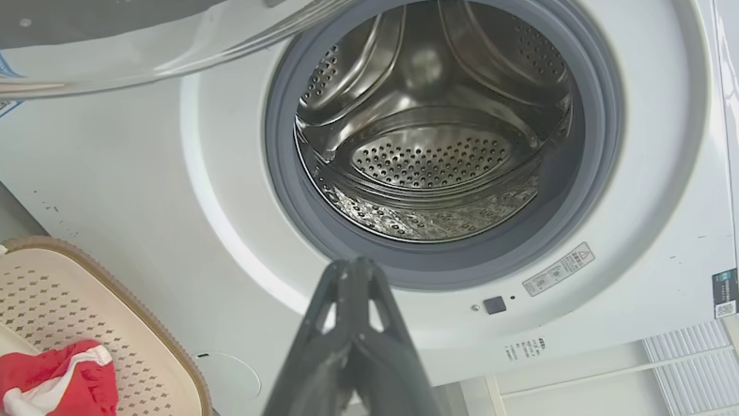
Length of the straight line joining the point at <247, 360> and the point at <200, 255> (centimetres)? 17.7 centimetres
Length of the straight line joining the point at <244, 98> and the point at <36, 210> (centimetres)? 29.6 centimetres
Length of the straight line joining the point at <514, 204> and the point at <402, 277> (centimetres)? 15.6 centimetres
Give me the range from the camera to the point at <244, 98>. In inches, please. 18.1 inches
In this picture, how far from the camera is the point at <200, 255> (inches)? 21.0 inches
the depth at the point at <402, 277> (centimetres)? 54.6 centimetres
